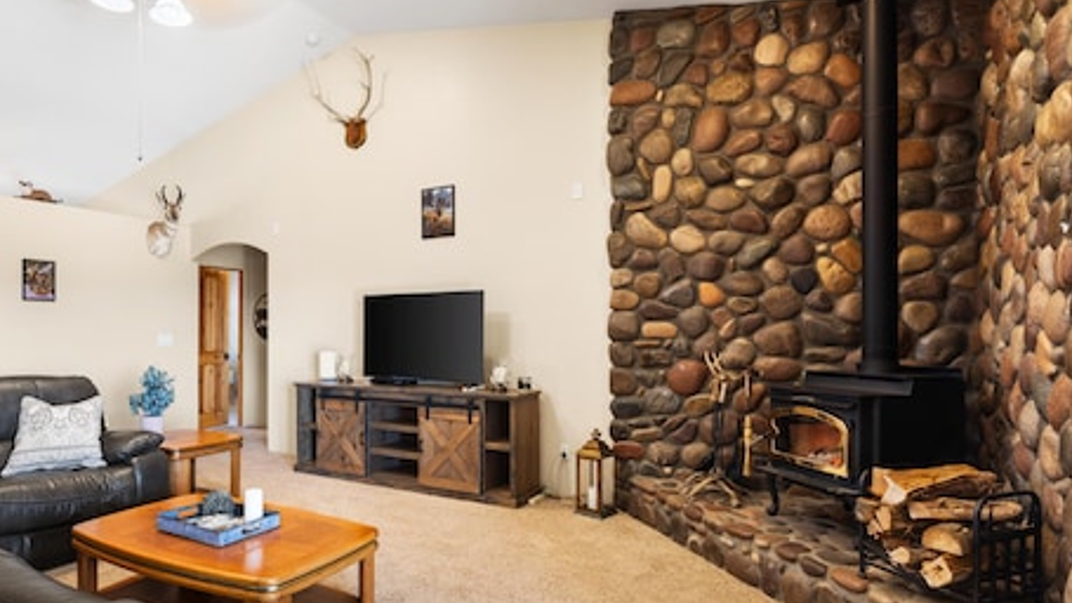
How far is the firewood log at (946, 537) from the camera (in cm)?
235.4
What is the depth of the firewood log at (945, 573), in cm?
231.8
